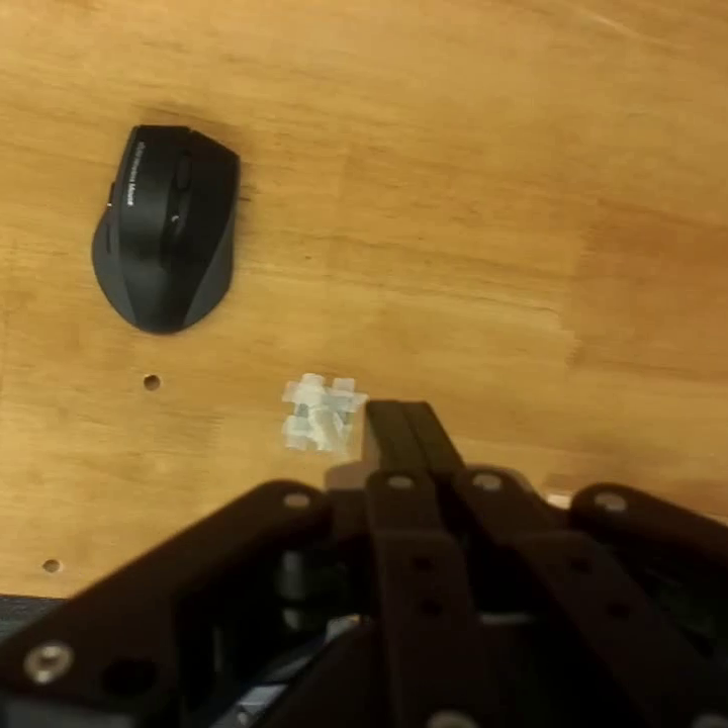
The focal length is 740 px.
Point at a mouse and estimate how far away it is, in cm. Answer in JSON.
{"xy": [164, 234], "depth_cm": 34.7}
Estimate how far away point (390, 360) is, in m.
0.423
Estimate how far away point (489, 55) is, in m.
0.367
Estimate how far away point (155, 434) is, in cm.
42.1
